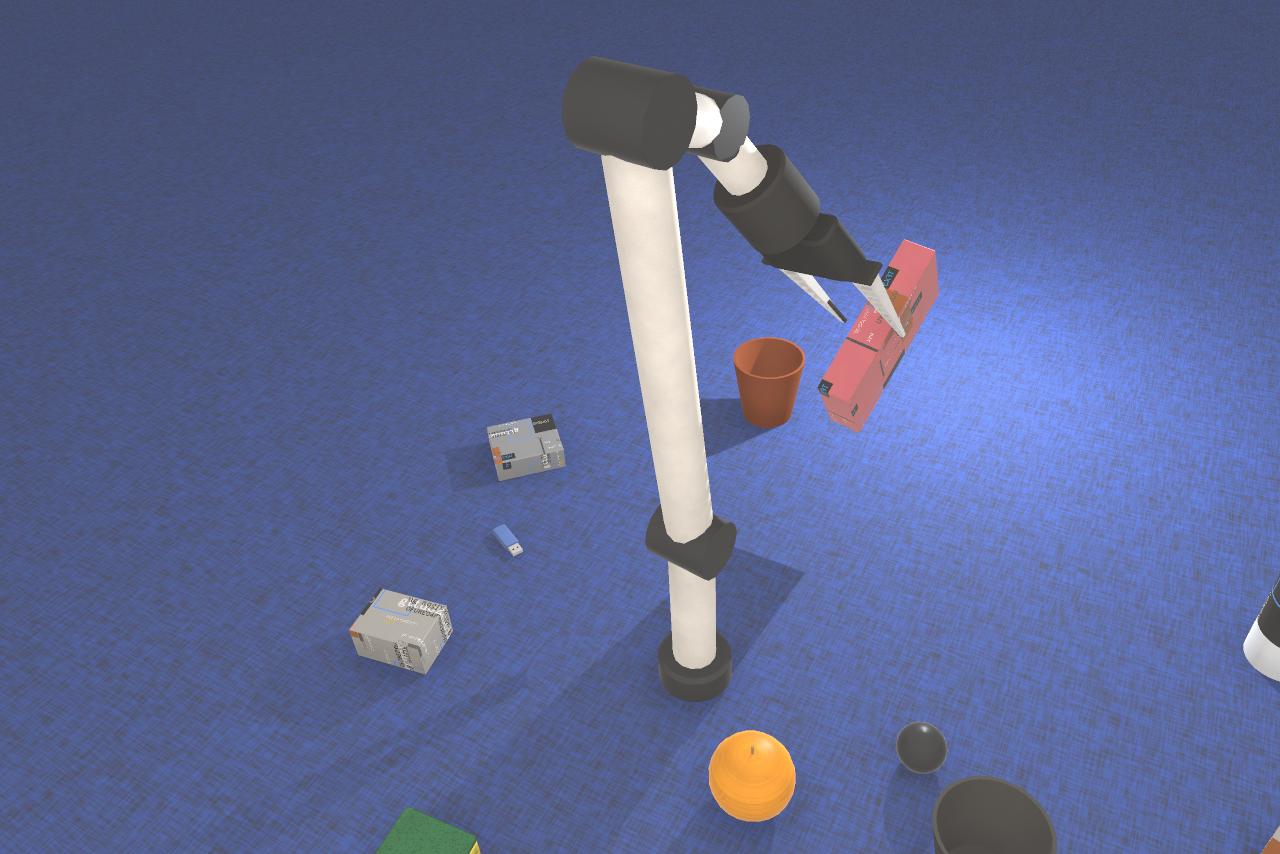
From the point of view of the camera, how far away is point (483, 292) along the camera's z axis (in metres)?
1.524

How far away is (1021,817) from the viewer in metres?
0.769

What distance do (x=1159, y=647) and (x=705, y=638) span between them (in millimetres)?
443

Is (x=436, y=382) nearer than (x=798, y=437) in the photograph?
No

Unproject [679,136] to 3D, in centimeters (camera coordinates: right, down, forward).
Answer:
(2.2, -16.5, 56.5)

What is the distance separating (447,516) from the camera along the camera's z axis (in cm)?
114.6

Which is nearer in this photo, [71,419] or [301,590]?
[301,590]

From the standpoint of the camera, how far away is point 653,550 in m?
0.839

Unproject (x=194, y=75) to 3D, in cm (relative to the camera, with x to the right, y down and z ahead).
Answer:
(-105.6, -83.3, 235.6)

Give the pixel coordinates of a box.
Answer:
(401, 630)

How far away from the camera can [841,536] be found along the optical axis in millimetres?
1088

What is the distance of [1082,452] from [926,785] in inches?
19.79

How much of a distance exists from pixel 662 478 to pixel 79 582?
72.9 cm

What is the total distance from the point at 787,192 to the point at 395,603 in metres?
0.548

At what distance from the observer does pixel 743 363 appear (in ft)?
4.068

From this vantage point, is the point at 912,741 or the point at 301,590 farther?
the point at 301,590

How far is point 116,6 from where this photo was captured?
2844mm

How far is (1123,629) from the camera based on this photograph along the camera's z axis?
97.1cm
